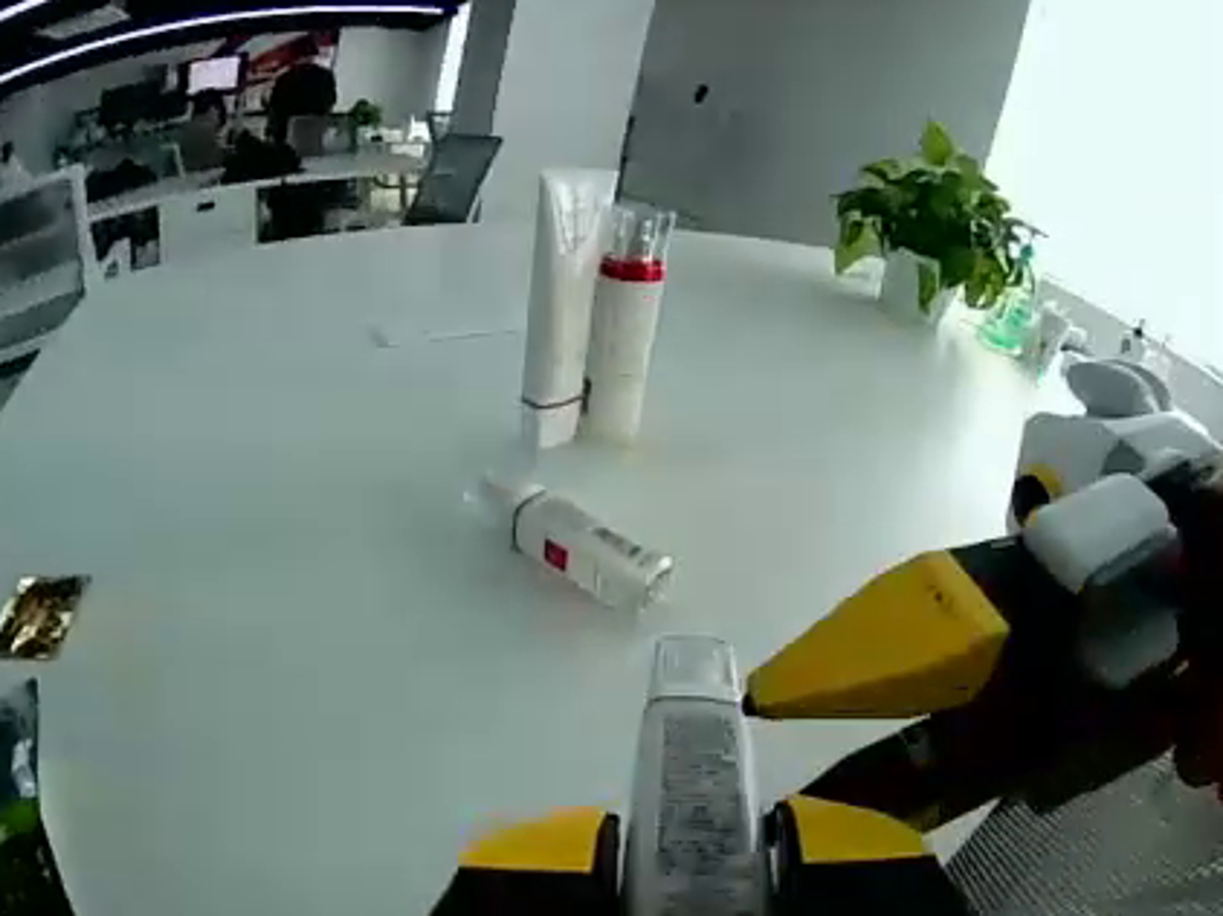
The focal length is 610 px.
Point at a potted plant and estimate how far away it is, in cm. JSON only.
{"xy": [937, 195], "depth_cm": 88.8}
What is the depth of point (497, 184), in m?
2.377
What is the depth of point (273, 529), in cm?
28.3
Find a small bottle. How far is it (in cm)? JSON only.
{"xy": [583, 543], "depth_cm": 29.1}
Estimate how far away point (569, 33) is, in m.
2.061
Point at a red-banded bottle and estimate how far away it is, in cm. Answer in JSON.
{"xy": [621, 317], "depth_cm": 37.5}
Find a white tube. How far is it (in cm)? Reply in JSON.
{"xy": [560, 300], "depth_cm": 33.9}
